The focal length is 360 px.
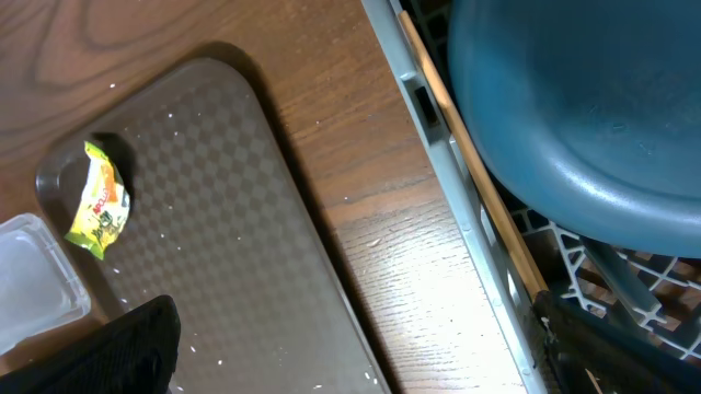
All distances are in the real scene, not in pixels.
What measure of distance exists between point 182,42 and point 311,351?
297mm

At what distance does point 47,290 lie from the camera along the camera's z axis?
0.44 metres

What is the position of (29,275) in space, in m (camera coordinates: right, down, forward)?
(-0.400, 0.101, 0.442)

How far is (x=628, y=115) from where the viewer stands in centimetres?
12.7

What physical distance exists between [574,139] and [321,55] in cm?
17.9

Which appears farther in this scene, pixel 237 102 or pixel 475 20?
pixel 237 102

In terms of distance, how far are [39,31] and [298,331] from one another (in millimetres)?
373

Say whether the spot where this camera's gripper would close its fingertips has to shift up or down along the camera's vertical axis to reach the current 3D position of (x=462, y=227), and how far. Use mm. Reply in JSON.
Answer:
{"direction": "up", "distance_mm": 21}

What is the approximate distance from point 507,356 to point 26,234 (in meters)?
0.53

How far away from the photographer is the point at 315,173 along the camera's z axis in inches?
11.22

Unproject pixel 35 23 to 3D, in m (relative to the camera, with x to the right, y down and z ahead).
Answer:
(-0.291, -0.161, 0.330)

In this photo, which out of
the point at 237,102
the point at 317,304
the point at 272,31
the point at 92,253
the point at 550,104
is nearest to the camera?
the point at 550,104

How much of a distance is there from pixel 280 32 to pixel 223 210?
0.16 m

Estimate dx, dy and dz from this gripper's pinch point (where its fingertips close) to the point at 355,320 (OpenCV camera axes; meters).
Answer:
(0.007, 0.075, 0.216)

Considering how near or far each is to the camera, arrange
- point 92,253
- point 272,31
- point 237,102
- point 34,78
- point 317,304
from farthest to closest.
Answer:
1. point 92,253
2. point 34,78
3. point 317,304
4. point 237,102
5. point 272,31

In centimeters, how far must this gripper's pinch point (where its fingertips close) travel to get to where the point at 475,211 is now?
9.2

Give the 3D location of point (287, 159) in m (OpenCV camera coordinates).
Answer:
(-0.048, -0.029, 0.289)

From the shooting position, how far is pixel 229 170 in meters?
0.31

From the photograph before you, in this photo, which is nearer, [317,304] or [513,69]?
[513,69]

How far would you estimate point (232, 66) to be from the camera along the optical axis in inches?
11.03

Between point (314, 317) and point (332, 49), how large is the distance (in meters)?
0.23

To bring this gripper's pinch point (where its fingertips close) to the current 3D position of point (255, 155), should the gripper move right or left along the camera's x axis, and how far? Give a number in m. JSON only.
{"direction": "left", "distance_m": 0.075}

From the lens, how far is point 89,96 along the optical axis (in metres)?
0.34

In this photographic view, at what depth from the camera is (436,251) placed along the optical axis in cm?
27.3

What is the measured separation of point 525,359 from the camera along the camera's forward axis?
166mm

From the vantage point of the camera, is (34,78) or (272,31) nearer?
(272,31)

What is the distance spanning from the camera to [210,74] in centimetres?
28.4
